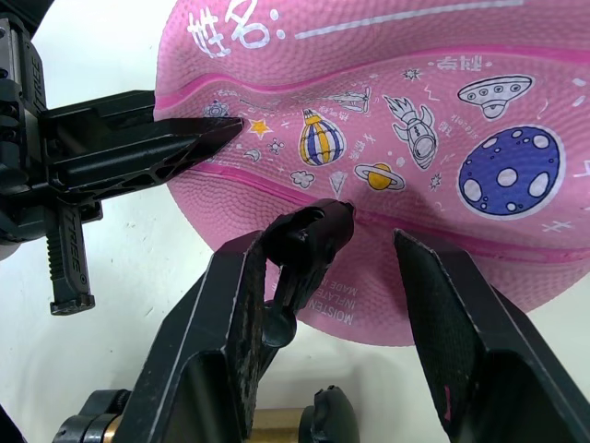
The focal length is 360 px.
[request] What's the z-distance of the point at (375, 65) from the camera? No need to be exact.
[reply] 101 mm
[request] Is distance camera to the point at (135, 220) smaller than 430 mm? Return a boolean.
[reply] true
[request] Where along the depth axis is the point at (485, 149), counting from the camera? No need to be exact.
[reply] 98 mm
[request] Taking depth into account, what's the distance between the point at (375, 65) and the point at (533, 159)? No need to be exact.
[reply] 48 mm
